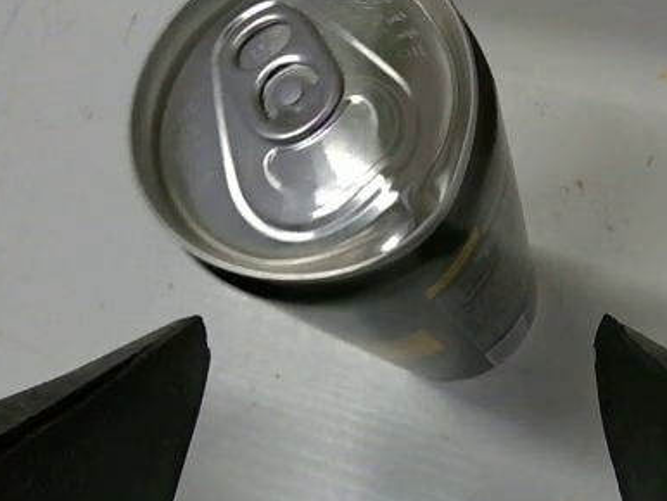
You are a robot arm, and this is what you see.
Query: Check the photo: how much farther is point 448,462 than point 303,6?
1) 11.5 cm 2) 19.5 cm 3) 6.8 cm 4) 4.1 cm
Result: 1
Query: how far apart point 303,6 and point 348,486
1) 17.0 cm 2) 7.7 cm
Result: 1
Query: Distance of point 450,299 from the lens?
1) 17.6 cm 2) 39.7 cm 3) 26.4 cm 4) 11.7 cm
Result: 4
